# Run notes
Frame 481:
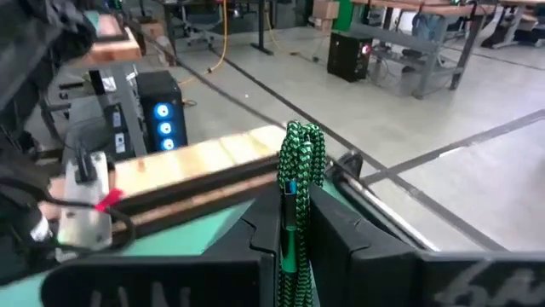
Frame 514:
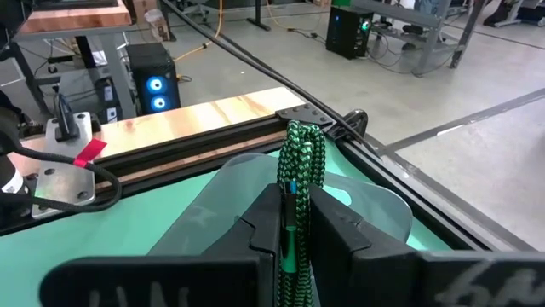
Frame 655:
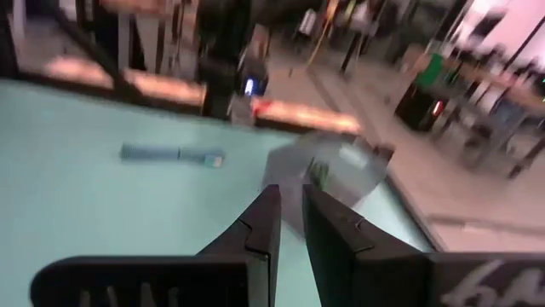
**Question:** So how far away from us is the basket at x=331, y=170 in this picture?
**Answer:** About 0.51 m.

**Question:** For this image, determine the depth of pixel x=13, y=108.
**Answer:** About 0.43 m.

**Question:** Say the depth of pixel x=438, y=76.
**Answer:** About 3.37 m.

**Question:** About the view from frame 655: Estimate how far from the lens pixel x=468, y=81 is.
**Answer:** About 3.24 m.

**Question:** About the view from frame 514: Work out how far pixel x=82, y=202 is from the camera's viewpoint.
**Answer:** About 0.25 m.

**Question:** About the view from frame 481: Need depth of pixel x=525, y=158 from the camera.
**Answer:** About 1.83 m.

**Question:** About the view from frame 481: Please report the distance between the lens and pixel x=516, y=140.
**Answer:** About 2.02 m.

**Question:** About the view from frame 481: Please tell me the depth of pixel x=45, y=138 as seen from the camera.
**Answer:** About 1.79 m.

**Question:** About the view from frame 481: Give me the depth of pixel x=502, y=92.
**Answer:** About 2.79 m.

